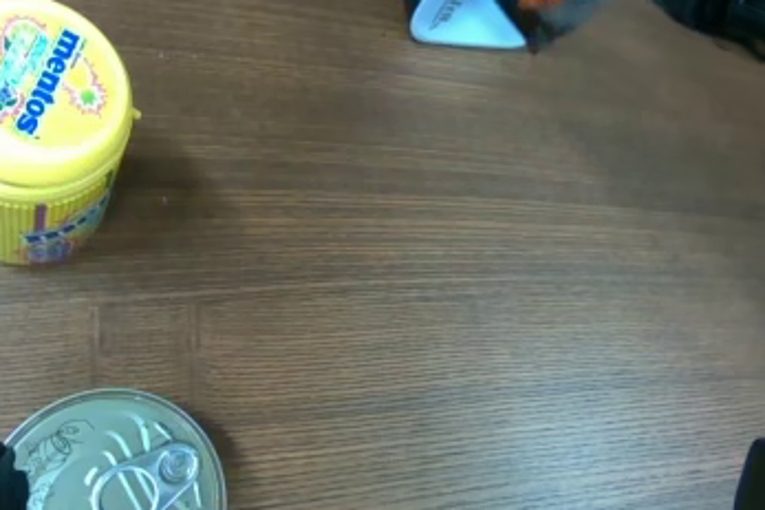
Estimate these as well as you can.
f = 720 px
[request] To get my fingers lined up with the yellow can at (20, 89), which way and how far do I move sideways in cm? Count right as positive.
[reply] -9.3
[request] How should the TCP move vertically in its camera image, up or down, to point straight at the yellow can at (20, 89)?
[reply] up
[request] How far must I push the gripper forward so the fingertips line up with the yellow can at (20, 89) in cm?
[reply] 10.9
